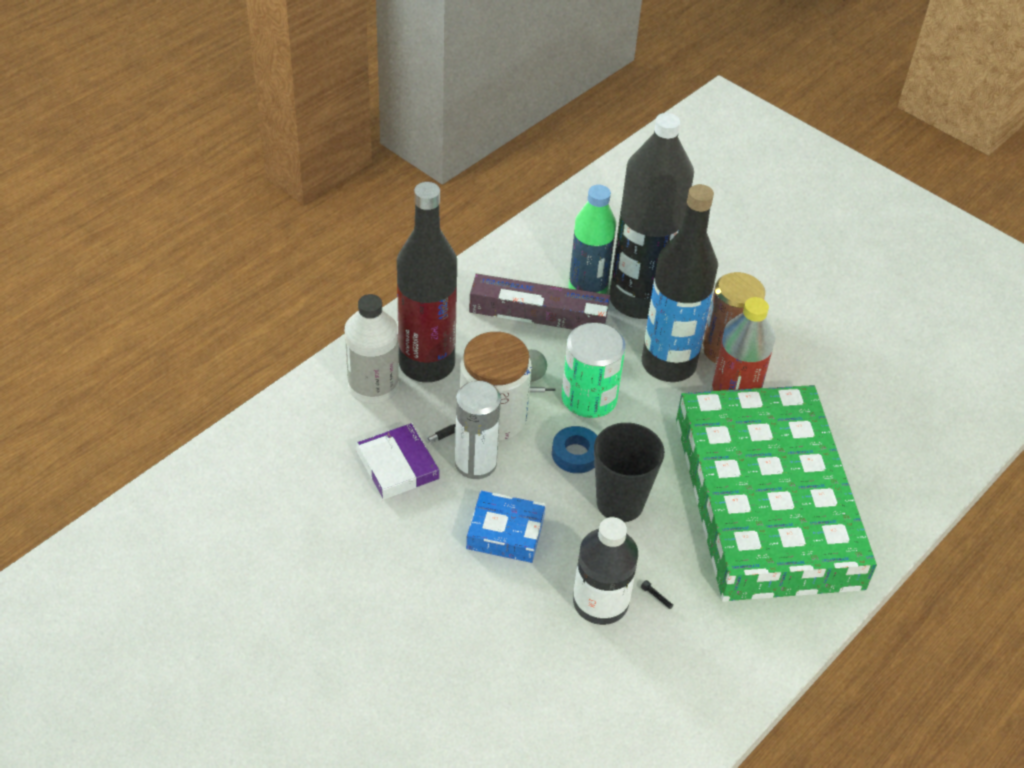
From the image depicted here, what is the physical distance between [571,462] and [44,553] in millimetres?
643

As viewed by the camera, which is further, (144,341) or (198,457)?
(144,341)

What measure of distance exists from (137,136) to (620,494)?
2.152m

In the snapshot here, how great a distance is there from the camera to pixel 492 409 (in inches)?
66.47

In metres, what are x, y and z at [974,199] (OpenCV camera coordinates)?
(1.112, -0.444, 3.423)

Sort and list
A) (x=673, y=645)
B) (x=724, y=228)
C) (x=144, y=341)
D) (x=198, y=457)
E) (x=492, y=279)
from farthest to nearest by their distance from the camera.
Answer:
(x=144, y=341)
(x=724, y=228)
(x=492, y=279)
(x=198, y=457)
(x=673, y=645)

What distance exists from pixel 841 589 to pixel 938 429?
1.016ft

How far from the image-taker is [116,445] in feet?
9.215

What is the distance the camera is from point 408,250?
1742 millimetres

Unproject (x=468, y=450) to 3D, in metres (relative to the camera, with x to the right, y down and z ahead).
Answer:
(-0.053, 0.081, 1.738)

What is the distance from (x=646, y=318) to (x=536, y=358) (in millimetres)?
201

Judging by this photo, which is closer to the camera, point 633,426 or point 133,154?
point 633,426

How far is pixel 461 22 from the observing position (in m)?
3.074

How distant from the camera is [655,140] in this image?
5.877 ft

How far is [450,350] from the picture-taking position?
6.114ft

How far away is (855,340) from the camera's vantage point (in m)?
1.974

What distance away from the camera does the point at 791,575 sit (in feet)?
5.426
